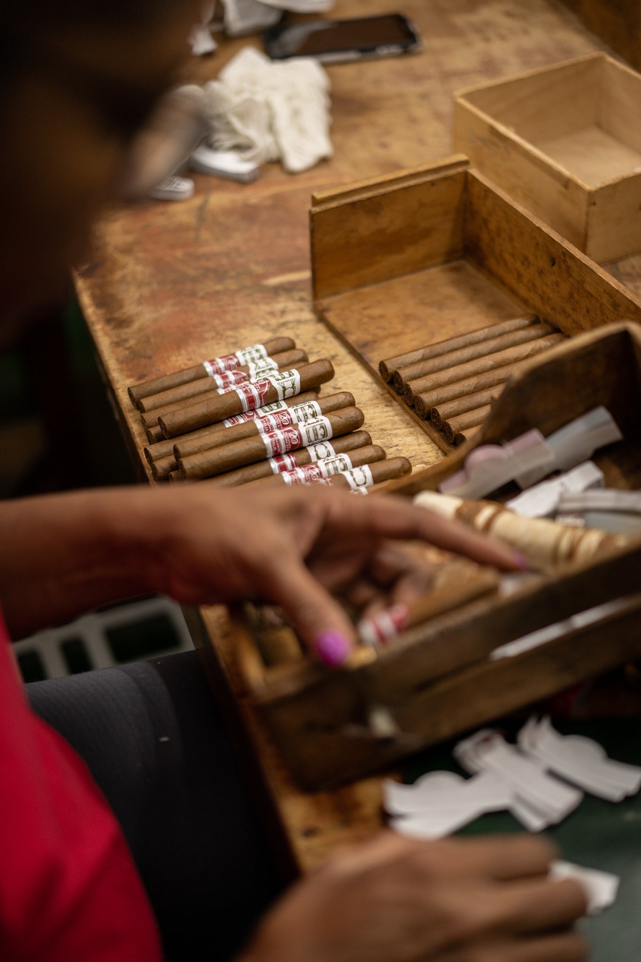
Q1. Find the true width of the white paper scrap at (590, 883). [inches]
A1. 0.8 inches

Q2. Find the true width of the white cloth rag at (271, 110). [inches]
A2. 4.5 inches

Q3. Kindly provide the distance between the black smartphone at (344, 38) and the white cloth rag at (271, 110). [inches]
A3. 8.0 inches

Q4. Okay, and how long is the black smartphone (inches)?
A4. 5.9 inches

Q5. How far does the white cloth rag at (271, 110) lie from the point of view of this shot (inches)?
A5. 45.5 inches

